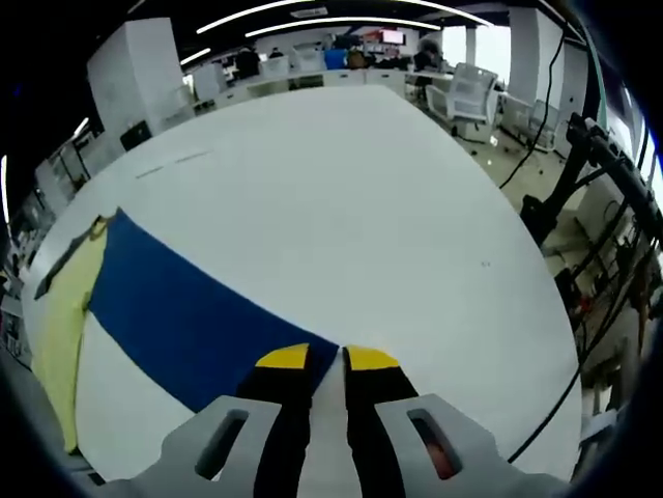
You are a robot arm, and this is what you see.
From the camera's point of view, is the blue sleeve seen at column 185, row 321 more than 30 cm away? No.
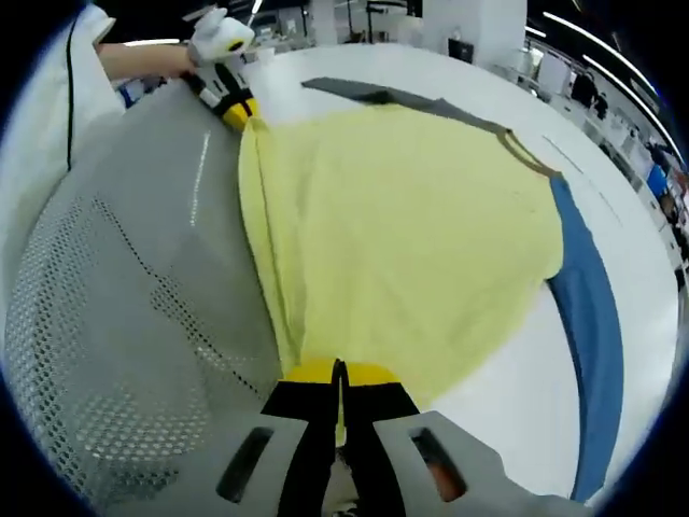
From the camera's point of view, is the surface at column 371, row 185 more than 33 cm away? No.
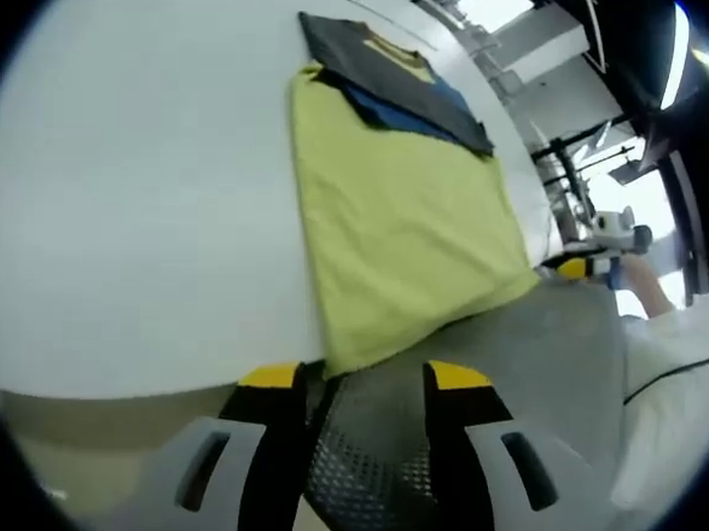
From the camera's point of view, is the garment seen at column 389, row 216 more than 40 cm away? No.
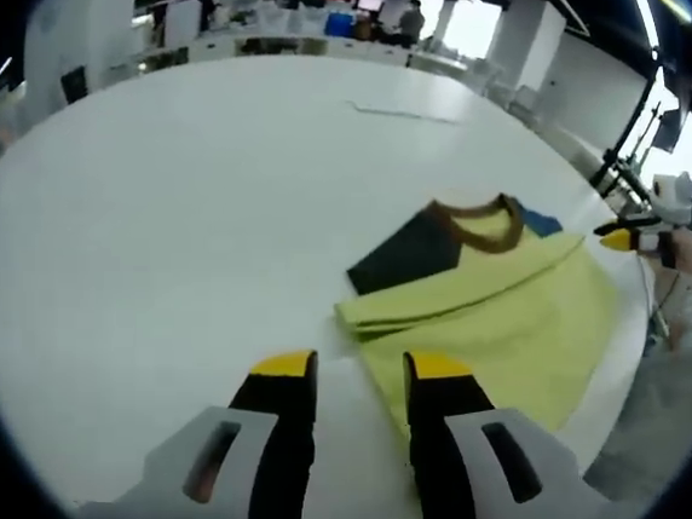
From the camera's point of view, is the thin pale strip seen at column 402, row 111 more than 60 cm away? No.
